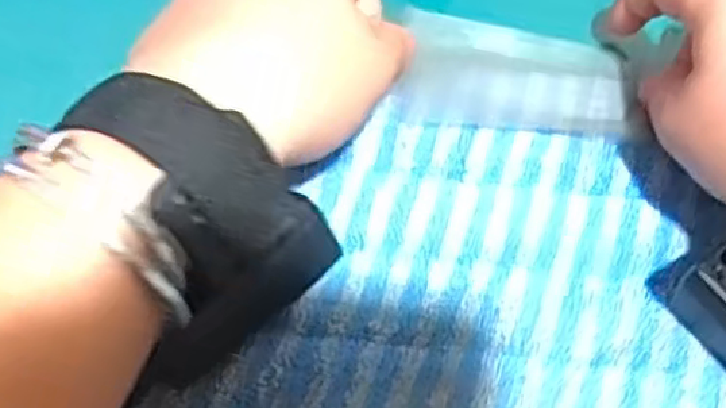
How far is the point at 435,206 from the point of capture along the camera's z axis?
12.32 inches

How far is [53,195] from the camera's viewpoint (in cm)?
23.1

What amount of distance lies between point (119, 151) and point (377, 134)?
119mm

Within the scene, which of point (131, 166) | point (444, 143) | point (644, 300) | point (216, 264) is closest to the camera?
point (131, 166)

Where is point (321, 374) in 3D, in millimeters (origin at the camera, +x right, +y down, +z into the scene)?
(-13, 55, 285)

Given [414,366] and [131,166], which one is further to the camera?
[414,366]

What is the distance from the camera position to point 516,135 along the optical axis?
0.32m

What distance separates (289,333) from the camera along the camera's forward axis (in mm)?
294

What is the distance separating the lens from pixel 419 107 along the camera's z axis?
330mm

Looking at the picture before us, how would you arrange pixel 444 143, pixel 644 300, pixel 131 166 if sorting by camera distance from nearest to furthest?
pixel 131 166 < pixel 644 300 < pixel 444 143

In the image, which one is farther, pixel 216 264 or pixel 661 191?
pixel 661 191

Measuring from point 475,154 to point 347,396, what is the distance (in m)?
0.10

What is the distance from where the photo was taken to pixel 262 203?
235 mm

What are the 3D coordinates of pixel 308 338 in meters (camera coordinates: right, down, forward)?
(-0.018, 0.044, 0.293)

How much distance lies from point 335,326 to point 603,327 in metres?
0.09

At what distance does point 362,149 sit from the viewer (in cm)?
32.5

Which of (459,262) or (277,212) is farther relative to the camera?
(459,262)

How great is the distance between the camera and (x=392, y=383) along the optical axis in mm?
283

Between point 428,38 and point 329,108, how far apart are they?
95mm

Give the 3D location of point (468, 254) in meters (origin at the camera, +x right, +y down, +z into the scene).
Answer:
(0.036, 0.017, 0.304)

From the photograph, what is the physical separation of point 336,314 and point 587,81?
0.13 meters

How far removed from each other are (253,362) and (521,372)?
0.283 feet

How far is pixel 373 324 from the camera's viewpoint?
0.29 metres
